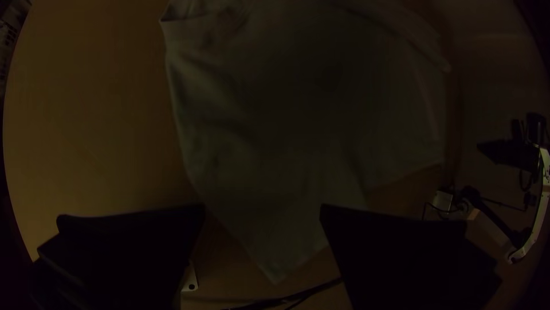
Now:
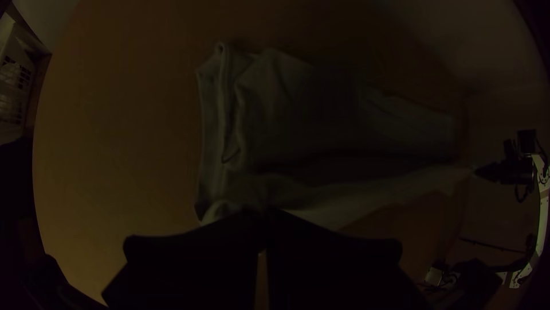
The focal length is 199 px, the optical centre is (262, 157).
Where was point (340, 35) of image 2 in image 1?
out of view
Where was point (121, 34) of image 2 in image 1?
out of view
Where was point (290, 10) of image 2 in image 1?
out of view
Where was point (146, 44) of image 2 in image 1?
out of view
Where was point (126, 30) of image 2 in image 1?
out of view
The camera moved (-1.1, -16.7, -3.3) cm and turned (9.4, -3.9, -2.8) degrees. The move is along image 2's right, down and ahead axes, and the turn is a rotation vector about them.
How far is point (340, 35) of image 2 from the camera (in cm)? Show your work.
In image 1: out of view, so can't triangulate
Depth ≈ 26.7 cm
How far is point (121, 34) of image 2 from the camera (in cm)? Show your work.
In image 1: out of view, so can't triangulate
Depth ≈ 18.6 cm
